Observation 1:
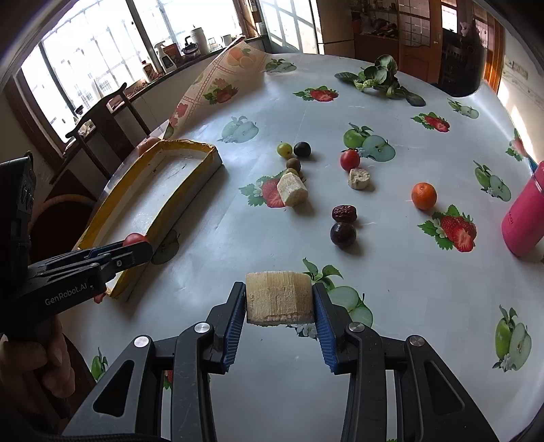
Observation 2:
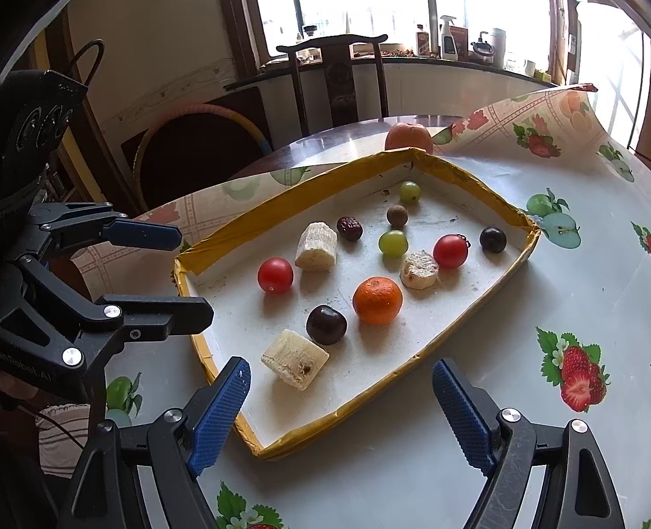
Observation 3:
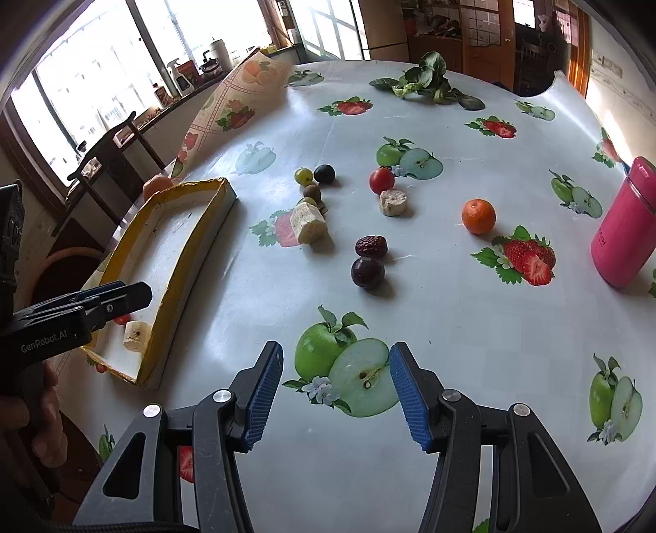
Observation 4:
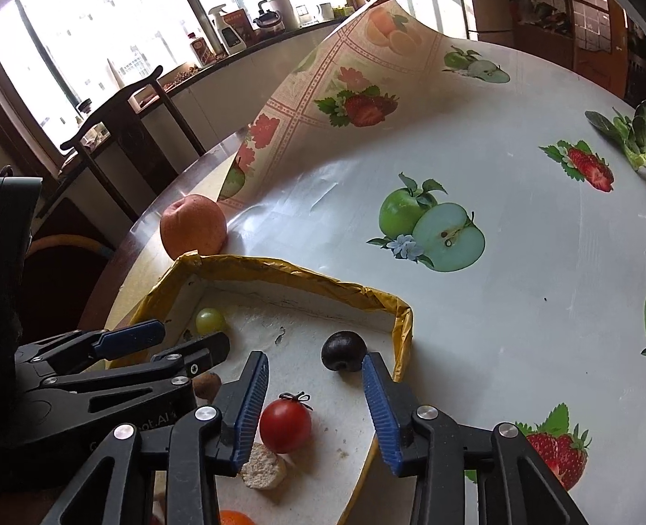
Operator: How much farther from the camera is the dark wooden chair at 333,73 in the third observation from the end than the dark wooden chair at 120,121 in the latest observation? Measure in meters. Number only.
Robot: 0.206
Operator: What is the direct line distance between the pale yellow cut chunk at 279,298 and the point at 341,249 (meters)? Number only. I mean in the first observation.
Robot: 0.145
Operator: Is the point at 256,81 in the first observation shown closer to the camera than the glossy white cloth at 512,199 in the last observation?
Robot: nope
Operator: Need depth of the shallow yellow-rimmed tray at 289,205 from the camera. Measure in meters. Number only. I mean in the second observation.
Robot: 0.267
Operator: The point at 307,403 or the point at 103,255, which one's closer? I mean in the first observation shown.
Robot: point at 103,255
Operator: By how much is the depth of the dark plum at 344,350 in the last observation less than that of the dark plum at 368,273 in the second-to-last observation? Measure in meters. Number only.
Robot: 0.048
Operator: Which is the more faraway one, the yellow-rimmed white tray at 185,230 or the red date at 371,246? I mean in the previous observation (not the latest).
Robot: yellow-rimmed white tray
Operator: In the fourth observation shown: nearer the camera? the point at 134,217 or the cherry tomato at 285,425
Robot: cherry tomato at 285,425
